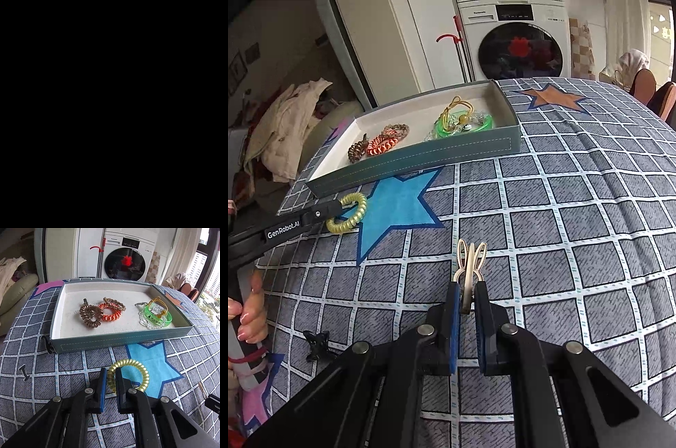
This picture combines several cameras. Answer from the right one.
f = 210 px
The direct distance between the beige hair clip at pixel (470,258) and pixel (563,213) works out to 92 millimetres.
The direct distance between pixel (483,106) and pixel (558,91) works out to 173 millimetres.
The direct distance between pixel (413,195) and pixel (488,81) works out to 275 millimetres.
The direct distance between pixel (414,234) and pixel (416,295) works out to 57 millimetres.
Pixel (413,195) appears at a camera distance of 218 millimetres.
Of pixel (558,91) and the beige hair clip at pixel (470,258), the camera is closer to the beige hair clip at pixel (470,258).
